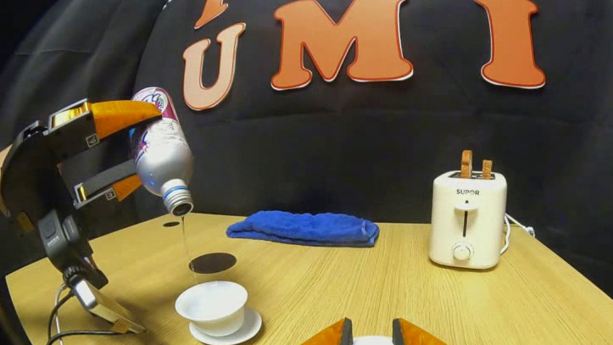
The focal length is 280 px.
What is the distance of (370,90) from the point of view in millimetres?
559

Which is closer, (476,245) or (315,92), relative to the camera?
(476,245)

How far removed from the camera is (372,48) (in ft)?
1.756

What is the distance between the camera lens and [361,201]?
0.614m

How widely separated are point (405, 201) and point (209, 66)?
26.03 inches

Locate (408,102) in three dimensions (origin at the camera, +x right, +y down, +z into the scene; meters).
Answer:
(0.200, -0.171, 0.537)

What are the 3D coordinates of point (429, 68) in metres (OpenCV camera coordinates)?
(0.237, -0.259, 0.508)

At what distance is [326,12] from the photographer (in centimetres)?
54.9

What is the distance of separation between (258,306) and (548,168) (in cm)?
62.9

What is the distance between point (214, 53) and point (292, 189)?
49.4 centimetres

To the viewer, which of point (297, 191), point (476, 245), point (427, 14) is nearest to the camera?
point (476, 245)

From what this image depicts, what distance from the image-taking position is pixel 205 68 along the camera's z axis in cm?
71.3

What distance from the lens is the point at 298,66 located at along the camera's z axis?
601 millimetres

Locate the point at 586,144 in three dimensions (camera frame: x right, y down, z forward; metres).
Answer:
(0.591, -0.116, 0.380)

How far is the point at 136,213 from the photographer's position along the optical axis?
2.740ft

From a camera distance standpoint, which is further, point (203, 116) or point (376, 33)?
point (203, 116)

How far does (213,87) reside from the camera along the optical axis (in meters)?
0.711

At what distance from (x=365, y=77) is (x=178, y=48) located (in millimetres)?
595

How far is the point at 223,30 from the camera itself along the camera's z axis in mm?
671

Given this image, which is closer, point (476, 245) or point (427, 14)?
point (476, 245)

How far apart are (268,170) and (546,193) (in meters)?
0.657

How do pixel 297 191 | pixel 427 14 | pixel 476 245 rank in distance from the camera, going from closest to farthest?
pixel 476 245, pixel 427 14, pixel 297 191

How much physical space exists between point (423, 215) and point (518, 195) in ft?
0.738
